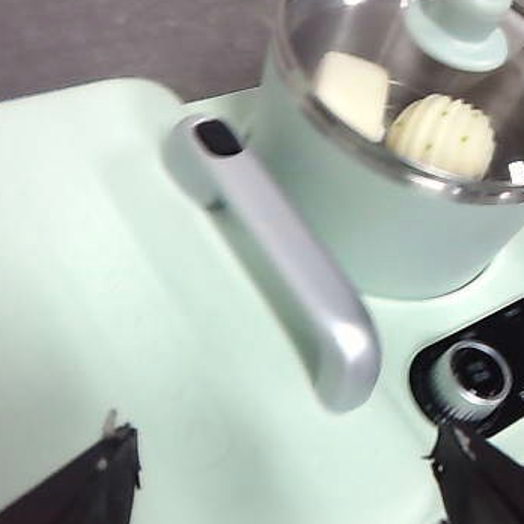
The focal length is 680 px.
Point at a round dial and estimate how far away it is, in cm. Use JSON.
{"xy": [470, 378], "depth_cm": 31.3}
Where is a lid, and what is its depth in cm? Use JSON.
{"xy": [440, 103], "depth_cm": 34.9}
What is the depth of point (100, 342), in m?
0.261
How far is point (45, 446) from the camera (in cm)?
23.6
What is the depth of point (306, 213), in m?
0.328
